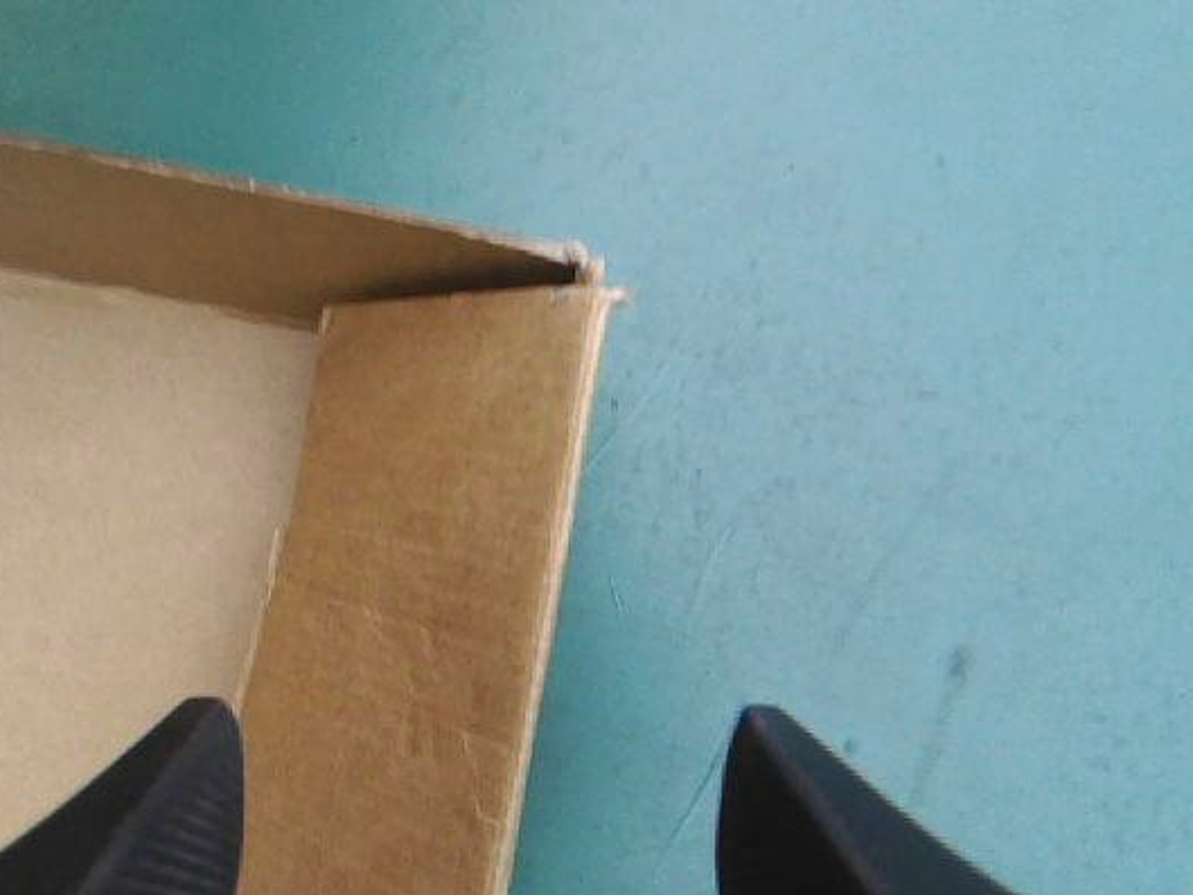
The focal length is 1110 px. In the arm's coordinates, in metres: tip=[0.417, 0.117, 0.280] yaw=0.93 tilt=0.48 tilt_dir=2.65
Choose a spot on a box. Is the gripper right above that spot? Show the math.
Box: at (122, 438)
Spot straight below the gripper: (505, 720)
Gap right in the image ~ -0.116 m
Gap up in the image ~ 0.067 m
Image right, in the arm's axes = (cos(yaw), sin(yaw)) = (cos(0.93), sin(0.93)) = (0.598, 0.802)
Image up, in the arm's axes = (-sin(yaw), cos(yaw)) = (-0.802, 0.598)
Move = gap right * image right + gap up * image up = -0.116 * (0.598, 0.802) + 0.067 * (-0.802, 0.598) = (-0.123, -0.053) m
Goal = tip + move = (0.417, 0.117) + (-0.123, -0.053) = (0.294, 0.064) m
Distance to move = sqrt((-0.123)**2 + (-0.053)**2) = 0.134 m
Lined up (within 0.02 m)? 0.134 >= 0.02, so no
